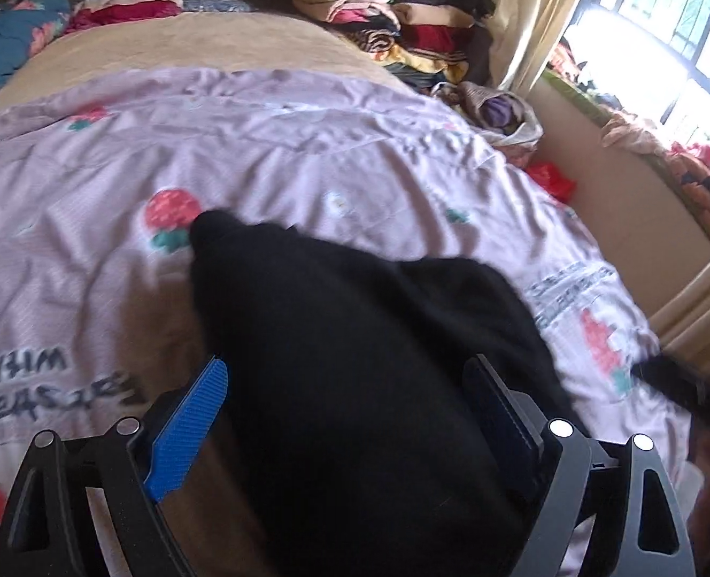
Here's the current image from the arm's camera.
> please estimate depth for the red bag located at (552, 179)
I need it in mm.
roughly 1313 millimeters
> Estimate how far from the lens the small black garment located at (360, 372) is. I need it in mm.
roughly 140 millimeters
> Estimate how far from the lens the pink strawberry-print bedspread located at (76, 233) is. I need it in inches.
roughly 7.4 inches
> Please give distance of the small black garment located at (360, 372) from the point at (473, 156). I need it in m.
roughly 0.461 meters
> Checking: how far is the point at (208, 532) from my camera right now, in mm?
roughly 117 millimeters
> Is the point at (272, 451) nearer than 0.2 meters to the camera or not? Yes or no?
yes
